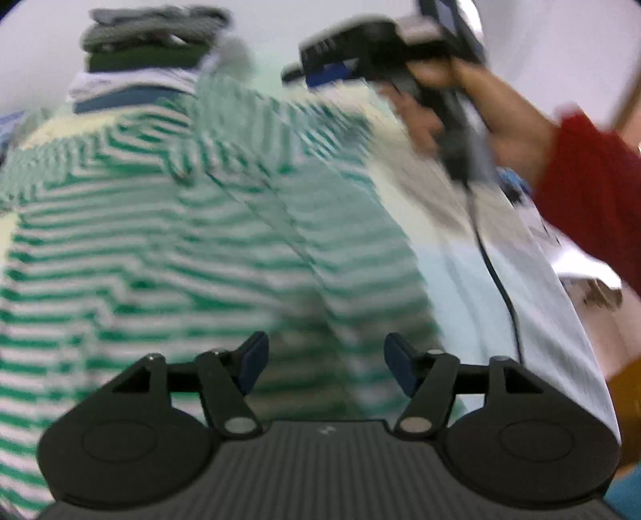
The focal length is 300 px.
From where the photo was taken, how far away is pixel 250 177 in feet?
0.746

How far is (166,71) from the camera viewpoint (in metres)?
0.316

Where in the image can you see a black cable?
[493,273]

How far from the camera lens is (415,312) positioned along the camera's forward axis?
0.191 metres

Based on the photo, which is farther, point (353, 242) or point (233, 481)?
point (353, 242)

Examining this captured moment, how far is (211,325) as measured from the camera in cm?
17.4

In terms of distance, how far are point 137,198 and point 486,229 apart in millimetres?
376

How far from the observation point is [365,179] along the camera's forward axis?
281 mm

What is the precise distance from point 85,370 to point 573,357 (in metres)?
0.427

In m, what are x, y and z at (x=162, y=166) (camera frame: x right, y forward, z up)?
(-0.168, 0.251, 0.102)

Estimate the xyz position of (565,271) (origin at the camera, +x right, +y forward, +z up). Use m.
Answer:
(0.600, 0.591, -0.006)

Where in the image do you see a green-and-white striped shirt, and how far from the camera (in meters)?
[192, 240], 0.192 meters

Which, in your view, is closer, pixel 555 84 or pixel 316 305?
pixel 316 305

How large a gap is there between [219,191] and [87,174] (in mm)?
174

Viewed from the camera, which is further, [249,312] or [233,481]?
[249,312]

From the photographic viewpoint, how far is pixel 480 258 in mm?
286

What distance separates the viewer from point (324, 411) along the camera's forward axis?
15.6 cm

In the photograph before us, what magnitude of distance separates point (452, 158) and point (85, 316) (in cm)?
28.4

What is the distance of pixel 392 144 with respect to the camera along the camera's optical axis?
0.395 metres
